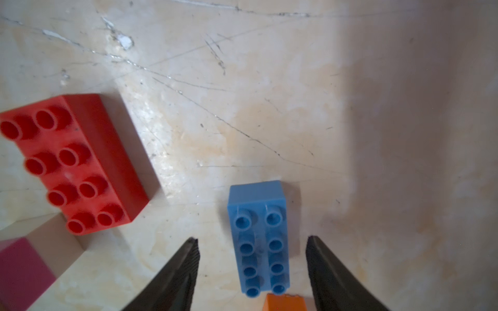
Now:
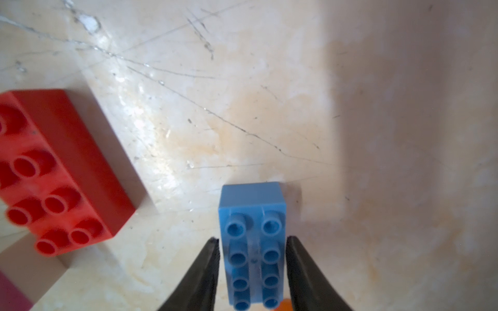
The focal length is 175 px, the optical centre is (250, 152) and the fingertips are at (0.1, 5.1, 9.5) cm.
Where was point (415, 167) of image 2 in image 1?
[400, 177]
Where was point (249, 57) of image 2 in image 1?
[255, 74]
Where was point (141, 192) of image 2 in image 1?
[155, 185]
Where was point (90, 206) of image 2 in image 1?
[115, 193]
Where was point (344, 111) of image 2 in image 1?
[336, 124]
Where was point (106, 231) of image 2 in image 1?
[126, 216]
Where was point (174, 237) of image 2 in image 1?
[181, 227]
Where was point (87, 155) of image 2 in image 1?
[113, 150]
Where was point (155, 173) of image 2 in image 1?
[169, 169]
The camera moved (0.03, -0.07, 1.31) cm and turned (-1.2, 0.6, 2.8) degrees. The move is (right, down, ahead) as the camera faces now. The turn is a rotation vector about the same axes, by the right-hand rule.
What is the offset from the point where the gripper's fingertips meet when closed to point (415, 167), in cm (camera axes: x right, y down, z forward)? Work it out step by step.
Match in image 1: (400, 177)
Lens distortion: small
Without the rotation = (400, 177) rotated by (1.2, -0.6, -2.8) degrees = (397, 166)
Disparity in x = 397 - 415 = -18 px
Pixels from centre = 397 - 250 = 147 px
Depth = (focal length × move right - pixels from centre × move ahead) / disparity = (175 × 0.03 - 147 × 1.31) / (-18) = (5.25 - 192.57) / (-18) = -187.32 / (-18) = 10.4 cm
Right of the camera = (x - centre x) × depth / focal length = (415 - 250) × 10.4 / 175 = 9.8 cm
Down from the camera = (y - centre y) × depth / focal length = (167 - 152) × 10.4 / 175 = 0.9 cm
Offset = (right, down, depth) - fingertips = (9.8, 0.9, 10.4) - (0.1, 5.1, 9.5) = (9.7, -4.2, 0.9) cm
Is that point where the fingertips would close? no
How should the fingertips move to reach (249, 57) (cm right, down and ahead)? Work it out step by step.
Match in image 1: (255, 74)
Lens distortion: small
Without the rotation = (255, 74) rotated by (1.2, -0.6, -2.8) degrees = (249, 69)
Disparity in y = 69 - 57 = 12 px
Pixels from centre = 69 - 152 = -83 px
Depth = (focal length × move down - pixels from centre × move ahead) / disparity = (175 × (-0.07) - (-83) × 1.31) / 12 = (-12.25 - (-108.73)) / 12 = 96.48 / 12 = 8.0 cm
Right of the camera ≈ -0.1 cm
Down from the camera ≈ -4.1 cm
Offset = (right, down, depth) - fingertips = (-0.1, -4.1, 8.0) - (0.1, 5.1, 9.5) = (-0.2, -9.2, -1.5) cm
Is that point where the fingertips would close? no
